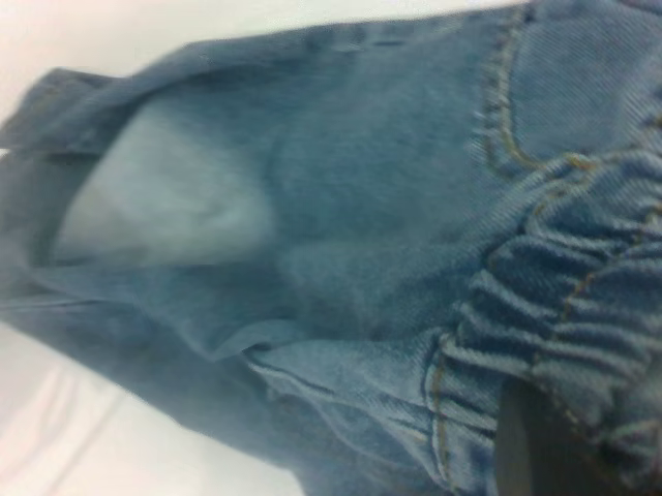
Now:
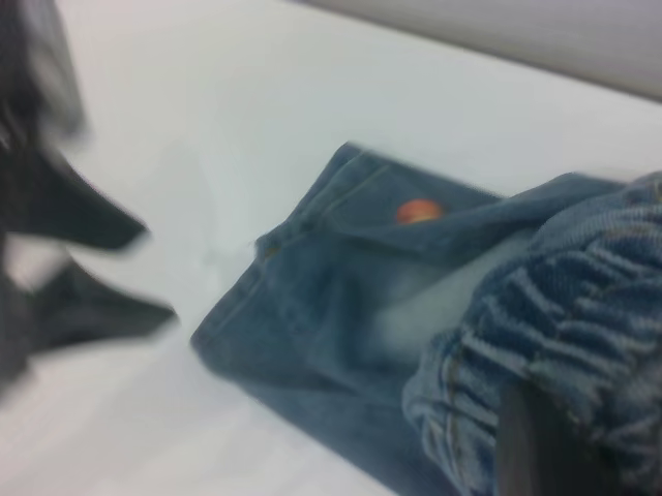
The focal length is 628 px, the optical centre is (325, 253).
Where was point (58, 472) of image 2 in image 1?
out of view
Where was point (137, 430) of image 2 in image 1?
out of view
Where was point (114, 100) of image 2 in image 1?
out of view
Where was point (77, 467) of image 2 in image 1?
out of view
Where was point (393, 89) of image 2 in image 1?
[104, 41]
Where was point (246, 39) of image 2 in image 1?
out of view
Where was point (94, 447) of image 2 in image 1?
out of view
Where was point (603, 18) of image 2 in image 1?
out of view
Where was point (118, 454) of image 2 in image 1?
out of view
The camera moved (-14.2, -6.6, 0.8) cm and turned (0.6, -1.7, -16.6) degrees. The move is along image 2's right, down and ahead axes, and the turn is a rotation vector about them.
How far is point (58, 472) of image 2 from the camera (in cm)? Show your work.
Same point in image 1: out of view, so can't triangulate
Depth by eye ≈ 43.1 cm
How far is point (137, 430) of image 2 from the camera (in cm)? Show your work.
Same point in image 1: out of view, so can't triangulate
Depth by eye ≈ 41.8 cm
